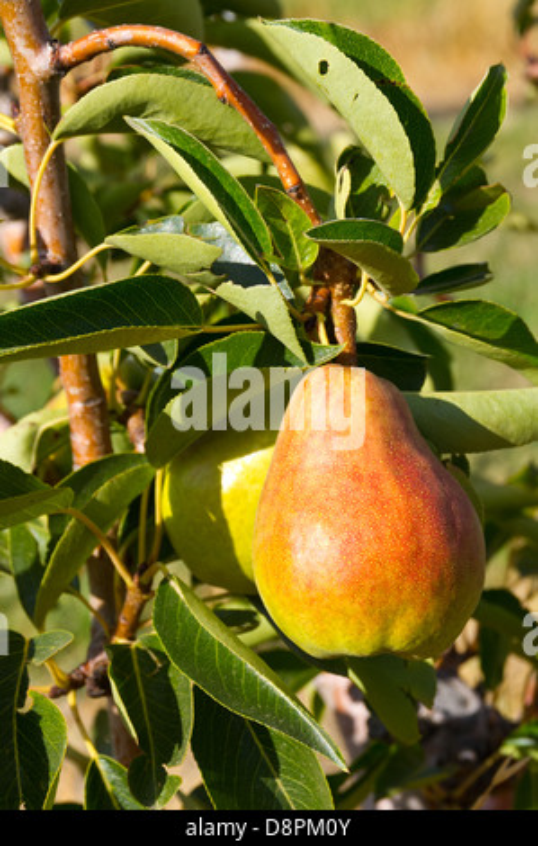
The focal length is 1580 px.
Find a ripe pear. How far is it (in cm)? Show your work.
Location: (362, 526)
Endpoints: (322, 368), (402, 656)
Apparent size = √((402 − 322)² + (656 − 368)²) = 299 px
Physical size ≈ 9.5 cm
Distance = focal length × physical size ÷ apparent size = 1580 × 9.5 ÷ 299 = 50.2 cm
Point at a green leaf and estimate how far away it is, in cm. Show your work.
Location: (161, 107)
Endpoints: (74, 103), (245, 121)
Apparent size = √((245 − 74)² + (121 − 103)²) = 172 px
Physical size ≈ 5.9 cm
Distance = focal length × physical size ÷ apparent size = 1580 × 5.9 ÷ 172 = 54.2 cm
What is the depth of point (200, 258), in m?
0.52
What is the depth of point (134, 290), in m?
0.51
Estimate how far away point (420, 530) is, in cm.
49.8
